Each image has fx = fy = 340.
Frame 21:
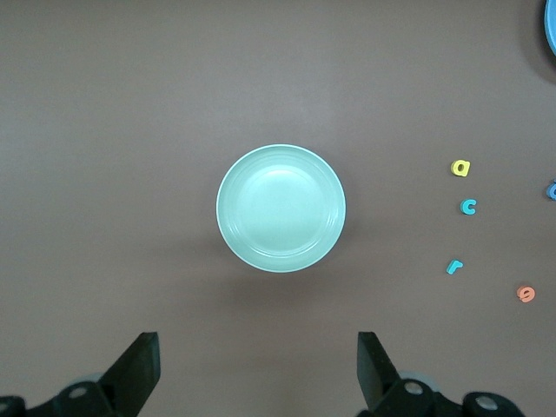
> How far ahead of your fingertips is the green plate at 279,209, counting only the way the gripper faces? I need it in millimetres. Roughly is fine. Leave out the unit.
372
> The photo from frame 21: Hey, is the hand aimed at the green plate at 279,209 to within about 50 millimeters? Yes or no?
yes
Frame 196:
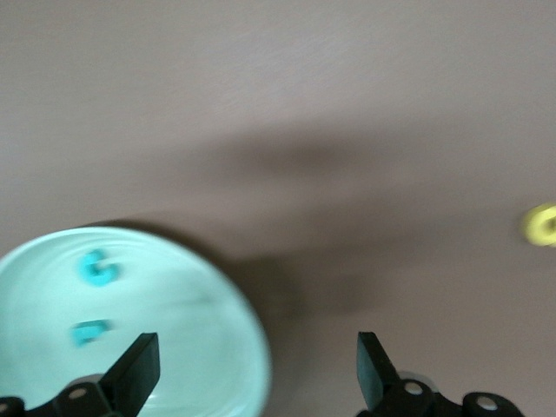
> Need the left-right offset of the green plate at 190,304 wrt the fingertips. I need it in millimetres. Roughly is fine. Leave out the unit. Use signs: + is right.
-52
